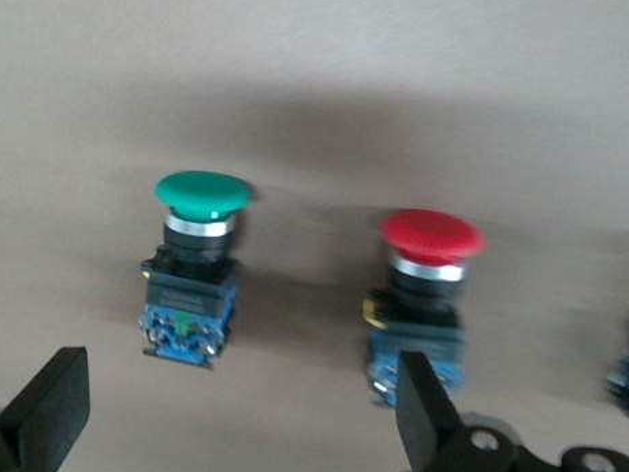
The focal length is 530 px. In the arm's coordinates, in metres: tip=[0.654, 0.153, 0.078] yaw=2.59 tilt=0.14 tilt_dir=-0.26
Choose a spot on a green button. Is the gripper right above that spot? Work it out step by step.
Green button: pixel (201, 252)
Where the gripper would land: (279, 274)
Error right in the image ~ -0.029 m
Error up in the image ~ 0.019 m
Image right, in the arm's axes = (cos(yaw), sin(yaw)) = (cos(2.59), sin(2.59)) = (-0.852, 0.524)
Image up, in the arm's axes = (-sin(yaw), cos(yaw)) = (-0.524, -0.852)
Move = error right * image right + error up * image up = -0.029 * (-0.852, 0.524) + 0.019 * (-0.524, -0.852) = (0.015, -0.031) m
Target = tip + move = (0.654, 0.153) + (0.015, -0.031) = (0.669, 0.122) m
Length of the move = sqrt(0.015**2 + (-0.031)**2) = 0.034 m
Lined up (within 0.02 m)? 0.034 >= 0.02, so no
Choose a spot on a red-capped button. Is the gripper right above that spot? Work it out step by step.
Red-capped button: pixel (425, 267)
Where the gripper would land: (279, 274)
Error right in the image ~ 0.060 m
Error up in the image ~ 0.017 m
Image right, in the arm's axes = (cos(yaw), sin(yaw)) = (cos(2.59), sin(2.59)) = (-0.852, 0.524)
Image up, in the arm's axes = (-sin(yaw), cos(yaw)) = (-0.524, -0.852)
Move = error right * image right + error up * image up = 0.060 * (-0.852, 0.524) + 0.017 * (-0.524, -0.852) = (-0.060, 0.017) m
Target = tip + move = (0.654, 0.153) + (-0.060, 0.017) = (0.594, 0.170) m
Length of the move = sqrt((-0.060)**2 + 0.017**2) = 0.062 m
Lined up (within 0.02 m)? 0.062 >= 0.02, so no
